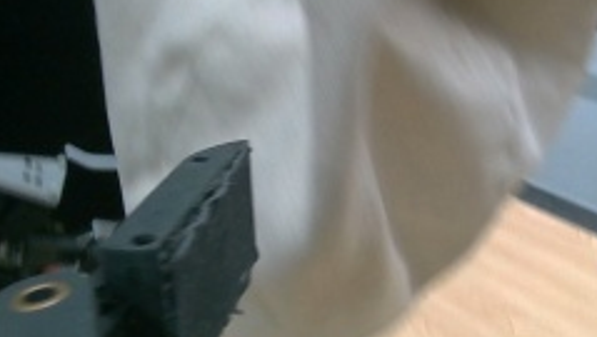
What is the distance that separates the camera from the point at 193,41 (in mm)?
198

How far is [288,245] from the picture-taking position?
169 millimetres

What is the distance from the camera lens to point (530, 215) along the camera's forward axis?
59.9cm

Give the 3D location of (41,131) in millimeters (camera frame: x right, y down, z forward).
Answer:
(-520, -80, 1210)

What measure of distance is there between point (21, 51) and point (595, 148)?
1.477 metres

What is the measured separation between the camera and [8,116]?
3.836 ft

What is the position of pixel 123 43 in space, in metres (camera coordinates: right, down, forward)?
(-0.069, -0.050, 0.229)

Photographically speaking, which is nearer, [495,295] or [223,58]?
[223,58]

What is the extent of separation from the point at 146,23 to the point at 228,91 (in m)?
0.055

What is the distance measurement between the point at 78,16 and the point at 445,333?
0.995 metres

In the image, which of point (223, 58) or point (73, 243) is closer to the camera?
point (223, 58)

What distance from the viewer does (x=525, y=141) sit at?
0.192m

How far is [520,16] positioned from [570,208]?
5.403 ft

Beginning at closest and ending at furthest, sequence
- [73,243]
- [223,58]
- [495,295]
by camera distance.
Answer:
1. [223,58]
2. [73,243]
3. [495,295]

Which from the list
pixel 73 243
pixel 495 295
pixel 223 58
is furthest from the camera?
pixel 495 295

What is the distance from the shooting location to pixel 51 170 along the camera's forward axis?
38.1 cm

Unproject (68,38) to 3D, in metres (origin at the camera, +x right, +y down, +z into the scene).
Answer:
(-0.452, -0.262, 1.159)

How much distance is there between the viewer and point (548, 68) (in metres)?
0.192

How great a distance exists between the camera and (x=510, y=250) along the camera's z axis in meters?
0.546

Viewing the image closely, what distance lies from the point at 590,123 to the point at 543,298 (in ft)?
4.064

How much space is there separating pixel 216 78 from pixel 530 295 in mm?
408

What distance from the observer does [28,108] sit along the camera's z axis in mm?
1182
